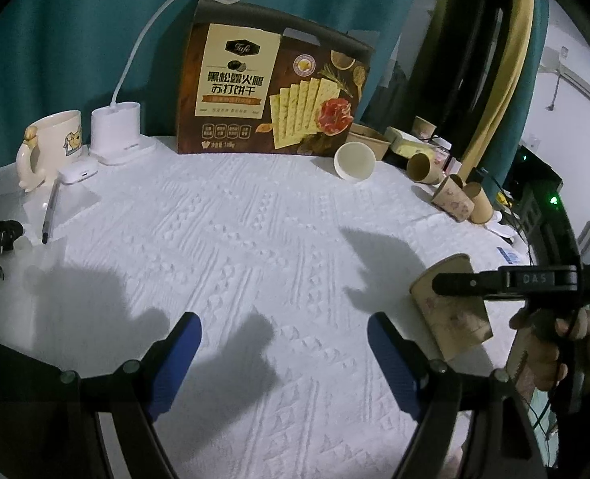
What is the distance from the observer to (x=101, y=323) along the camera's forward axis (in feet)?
0.420

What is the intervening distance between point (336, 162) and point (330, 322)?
0.303 meters

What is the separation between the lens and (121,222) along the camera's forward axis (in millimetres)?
205

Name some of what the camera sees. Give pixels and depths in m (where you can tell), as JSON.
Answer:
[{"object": "white cup", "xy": [355, 161], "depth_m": 0.410}, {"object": "cracker box", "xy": [270, 91], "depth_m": 0.342}, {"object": "pen", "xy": [50, 212]}, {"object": "cream mug", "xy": [51, 143]}, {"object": "white textured tablecloth", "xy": [246, 224], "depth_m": 0.258}]

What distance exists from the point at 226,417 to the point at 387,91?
1534 millimetres

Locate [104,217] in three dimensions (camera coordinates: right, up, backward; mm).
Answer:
(-198, 25, -201)

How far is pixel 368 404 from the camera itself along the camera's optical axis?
5.64 inches

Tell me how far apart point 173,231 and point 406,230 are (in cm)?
31.4

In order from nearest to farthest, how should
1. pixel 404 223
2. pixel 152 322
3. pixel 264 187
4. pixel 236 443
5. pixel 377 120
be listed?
pixel 236 443, pixel 152 322, pixel 264 187, pixel 404 223, pixel 377 120

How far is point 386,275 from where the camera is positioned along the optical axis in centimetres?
25.9

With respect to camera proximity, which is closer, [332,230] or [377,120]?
[332,230]

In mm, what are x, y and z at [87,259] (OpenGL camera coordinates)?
(-182, -16, -160)

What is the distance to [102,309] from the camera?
136mm

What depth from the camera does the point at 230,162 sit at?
14.21 inches

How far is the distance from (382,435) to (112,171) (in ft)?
1.373

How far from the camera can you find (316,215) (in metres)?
0.308

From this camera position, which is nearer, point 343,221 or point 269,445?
point 269,445

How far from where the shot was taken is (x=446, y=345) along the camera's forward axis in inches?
7.13
